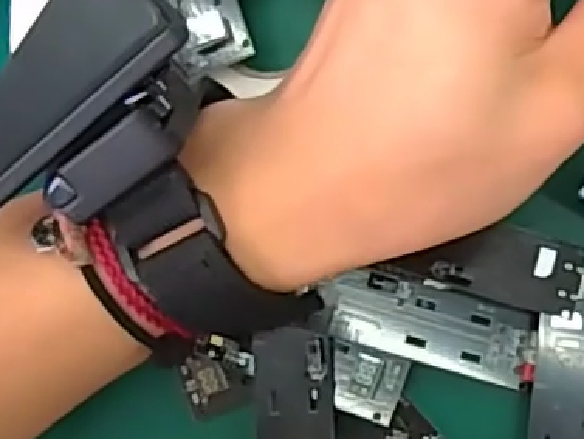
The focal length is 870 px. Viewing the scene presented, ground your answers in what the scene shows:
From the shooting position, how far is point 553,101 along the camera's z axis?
0.192m

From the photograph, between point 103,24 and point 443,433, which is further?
point 443,433

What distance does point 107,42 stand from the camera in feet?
0.654

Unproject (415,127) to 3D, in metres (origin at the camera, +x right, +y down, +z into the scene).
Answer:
(0.028, -0.020, 0.192)

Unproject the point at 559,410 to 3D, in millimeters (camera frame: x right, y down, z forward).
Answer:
(82, 58, 264)

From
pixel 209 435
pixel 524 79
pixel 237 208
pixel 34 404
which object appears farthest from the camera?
pixel 209 435

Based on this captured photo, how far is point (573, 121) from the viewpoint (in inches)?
7.68

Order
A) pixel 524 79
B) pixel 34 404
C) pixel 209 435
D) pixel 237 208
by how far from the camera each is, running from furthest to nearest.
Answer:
pixel 209 435 → pixel 34 404 → pixel 237 208 → pixel 524 79

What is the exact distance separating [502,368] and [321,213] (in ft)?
0.306

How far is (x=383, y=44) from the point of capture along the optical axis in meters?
0.192

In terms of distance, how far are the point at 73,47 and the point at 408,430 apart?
0.508 ft

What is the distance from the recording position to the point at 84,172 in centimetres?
20.5

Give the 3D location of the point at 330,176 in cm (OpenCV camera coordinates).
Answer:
(1.0, -1.0, 21.0)

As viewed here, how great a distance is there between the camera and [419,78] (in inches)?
7.34

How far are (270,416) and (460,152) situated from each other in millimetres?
113

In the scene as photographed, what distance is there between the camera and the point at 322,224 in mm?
215

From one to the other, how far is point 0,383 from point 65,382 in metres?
0.021

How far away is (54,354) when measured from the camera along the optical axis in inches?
10.22

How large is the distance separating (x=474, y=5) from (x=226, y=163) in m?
0.077

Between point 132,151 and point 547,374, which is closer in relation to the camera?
point 132,151

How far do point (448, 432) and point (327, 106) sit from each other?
0.121 metres

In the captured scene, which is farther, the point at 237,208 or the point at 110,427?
the point at 110,427

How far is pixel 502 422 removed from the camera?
10.62 inches
